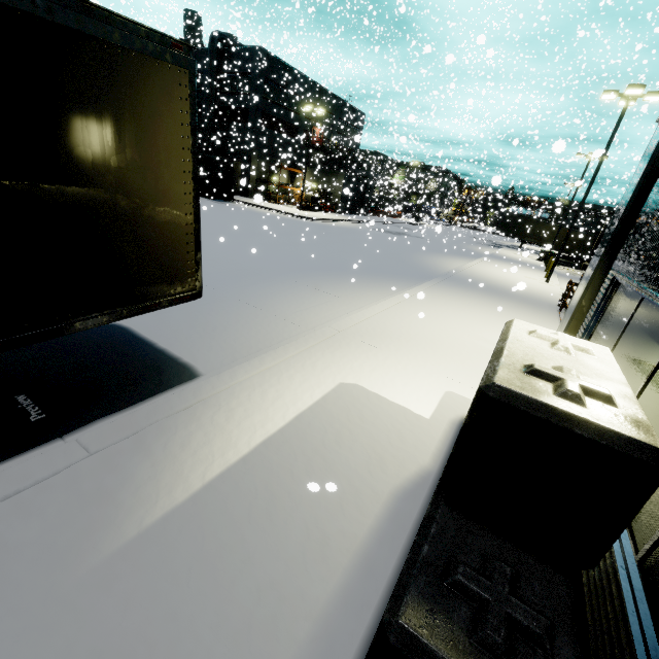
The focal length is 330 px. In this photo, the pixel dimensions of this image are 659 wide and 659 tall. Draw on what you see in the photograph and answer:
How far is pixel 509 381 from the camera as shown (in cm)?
215

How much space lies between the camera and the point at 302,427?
429cm

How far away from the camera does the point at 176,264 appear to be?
421 centimetres

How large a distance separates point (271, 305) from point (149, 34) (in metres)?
6.18

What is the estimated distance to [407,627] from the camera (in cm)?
167

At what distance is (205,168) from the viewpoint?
32.0 meters

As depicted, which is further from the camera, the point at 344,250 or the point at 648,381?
the point at 344,250

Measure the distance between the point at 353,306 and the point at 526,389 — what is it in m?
8.14

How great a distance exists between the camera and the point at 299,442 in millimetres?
4047

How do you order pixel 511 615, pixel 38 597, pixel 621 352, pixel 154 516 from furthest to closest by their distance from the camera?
pixel 621 352 > pixel 154 516 > pixel 38 597 > pixel 511 615

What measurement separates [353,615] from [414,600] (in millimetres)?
1034

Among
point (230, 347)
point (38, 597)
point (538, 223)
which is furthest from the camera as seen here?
point (538, 223)

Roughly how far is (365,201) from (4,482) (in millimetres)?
50501

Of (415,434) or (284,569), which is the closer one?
(284,569)

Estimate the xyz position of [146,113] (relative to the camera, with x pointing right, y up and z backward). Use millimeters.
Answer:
(-1850, 2184, -3336)

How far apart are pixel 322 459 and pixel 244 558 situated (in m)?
1.34

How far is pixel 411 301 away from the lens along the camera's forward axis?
35.6 ft

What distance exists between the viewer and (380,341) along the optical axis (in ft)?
24.1

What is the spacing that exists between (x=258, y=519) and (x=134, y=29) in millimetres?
4670

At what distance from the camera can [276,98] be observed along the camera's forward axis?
38.7 m

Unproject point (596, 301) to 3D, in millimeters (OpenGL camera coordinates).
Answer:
(4710, 499, -5809)

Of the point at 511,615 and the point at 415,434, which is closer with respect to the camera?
the point at 511,615

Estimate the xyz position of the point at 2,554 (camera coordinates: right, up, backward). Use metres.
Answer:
(-2.43, -1.67, -2.45)
